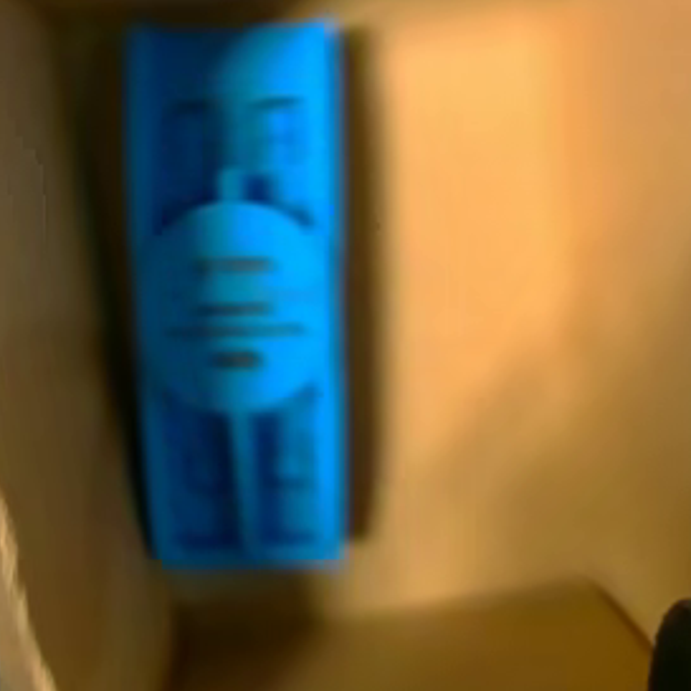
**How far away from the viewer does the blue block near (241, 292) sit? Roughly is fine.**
roughly 21 cm

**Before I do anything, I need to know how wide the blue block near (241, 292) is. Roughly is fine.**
roughly 5 cm

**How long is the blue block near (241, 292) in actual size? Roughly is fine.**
roughly 14 cm

